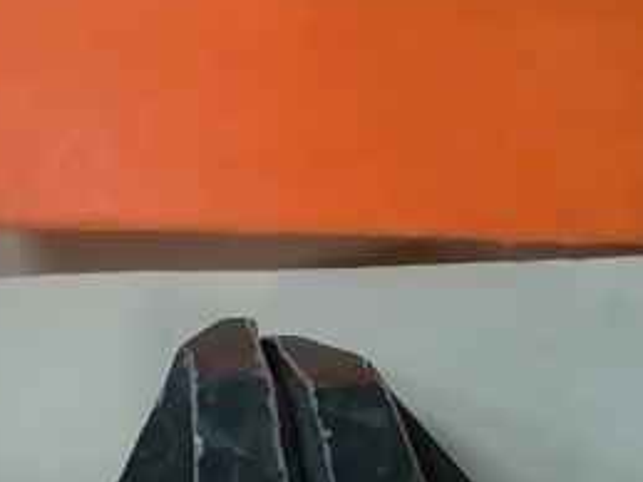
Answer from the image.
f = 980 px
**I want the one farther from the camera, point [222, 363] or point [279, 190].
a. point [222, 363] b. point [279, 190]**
b. point [279, 190]

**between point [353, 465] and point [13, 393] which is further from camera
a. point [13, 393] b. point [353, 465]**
a. point [13, 393]

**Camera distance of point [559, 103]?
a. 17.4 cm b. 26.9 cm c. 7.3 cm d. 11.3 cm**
d. 11.3 cm

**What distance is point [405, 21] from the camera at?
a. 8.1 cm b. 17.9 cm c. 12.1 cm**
c. 12.1 cm

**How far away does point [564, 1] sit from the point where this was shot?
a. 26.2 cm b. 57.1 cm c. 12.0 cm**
c. 12.0 cm

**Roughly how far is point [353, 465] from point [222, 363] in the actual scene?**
1.5 cm

